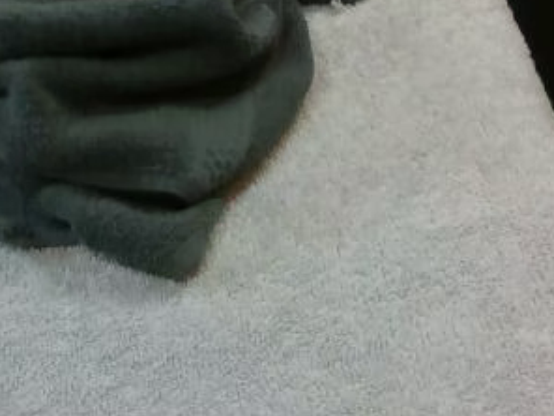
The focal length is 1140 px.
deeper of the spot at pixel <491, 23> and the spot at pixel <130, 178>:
the spot at pixel <491, 23>
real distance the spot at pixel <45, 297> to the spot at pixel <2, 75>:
98 mm
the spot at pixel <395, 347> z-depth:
416 mm
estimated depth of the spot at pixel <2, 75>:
482 mm
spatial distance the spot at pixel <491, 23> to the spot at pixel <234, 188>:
160 mm
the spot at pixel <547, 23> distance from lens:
1052 mm
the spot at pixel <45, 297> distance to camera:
454 mm
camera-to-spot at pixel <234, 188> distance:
491 mm
